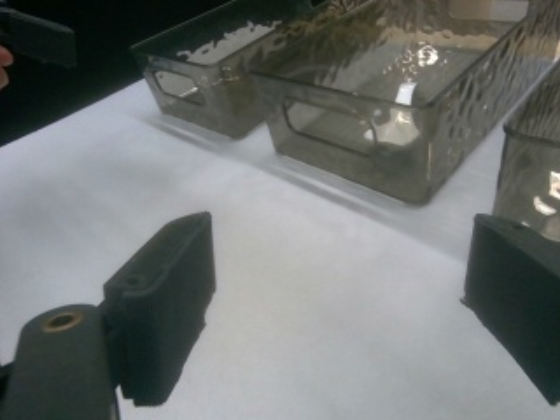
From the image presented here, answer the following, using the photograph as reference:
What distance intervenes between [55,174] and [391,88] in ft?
1.169

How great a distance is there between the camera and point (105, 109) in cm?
50.3

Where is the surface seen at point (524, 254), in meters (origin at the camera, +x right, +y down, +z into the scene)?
(0.049, 0.009, 0.073)

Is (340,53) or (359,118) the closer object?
(359,118)

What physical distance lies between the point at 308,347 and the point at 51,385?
162 mm

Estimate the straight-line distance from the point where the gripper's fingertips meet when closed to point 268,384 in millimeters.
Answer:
113

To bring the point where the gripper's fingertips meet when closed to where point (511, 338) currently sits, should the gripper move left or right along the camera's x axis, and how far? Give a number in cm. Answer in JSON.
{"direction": "right", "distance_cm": 3.3}

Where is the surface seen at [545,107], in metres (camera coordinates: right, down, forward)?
(0.160, -0.062, 0.217)

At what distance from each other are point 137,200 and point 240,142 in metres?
0.107

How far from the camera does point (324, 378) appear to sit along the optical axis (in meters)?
0.185

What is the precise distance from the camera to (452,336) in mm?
184

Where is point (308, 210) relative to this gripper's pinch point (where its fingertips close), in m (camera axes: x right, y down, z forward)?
(0.005, -0.008, 0.165)

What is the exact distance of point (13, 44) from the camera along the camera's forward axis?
26.1 centimetres

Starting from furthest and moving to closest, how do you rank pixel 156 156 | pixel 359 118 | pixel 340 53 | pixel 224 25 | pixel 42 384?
1. pixel 224 25
2. pixel 156 156
3. pixel 340 53
4. pixel 359 118
5. pixel 42 384

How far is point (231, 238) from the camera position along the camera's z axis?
0.897ft

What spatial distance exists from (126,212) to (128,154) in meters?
0.099

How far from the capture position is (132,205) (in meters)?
0.332

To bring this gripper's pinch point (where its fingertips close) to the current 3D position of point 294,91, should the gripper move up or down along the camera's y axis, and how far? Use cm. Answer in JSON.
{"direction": "up", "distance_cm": 9.2}

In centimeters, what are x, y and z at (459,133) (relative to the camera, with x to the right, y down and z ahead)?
(12.1, -5.1, 24.8)

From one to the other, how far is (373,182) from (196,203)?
142mm

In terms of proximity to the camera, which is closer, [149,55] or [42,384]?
[42,384]

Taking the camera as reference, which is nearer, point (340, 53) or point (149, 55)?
point (340, 53)

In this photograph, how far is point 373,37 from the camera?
38.5 centimetres

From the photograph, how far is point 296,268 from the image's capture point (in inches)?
9.44

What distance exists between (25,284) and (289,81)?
24.1 cm

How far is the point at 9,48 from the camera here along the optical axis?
269 mm

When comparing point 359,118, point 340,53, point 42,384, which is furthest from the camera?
point 340,53
